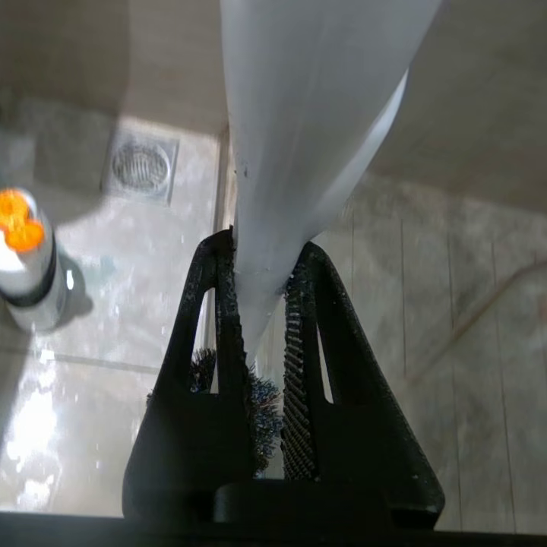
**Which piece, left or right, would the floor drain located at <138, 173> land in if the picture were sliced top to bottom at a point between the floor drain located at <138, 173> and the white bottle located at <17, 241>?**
right

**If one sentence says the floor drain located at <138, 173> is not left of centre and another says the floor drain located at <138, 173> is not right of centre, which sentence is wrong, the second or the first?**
the first

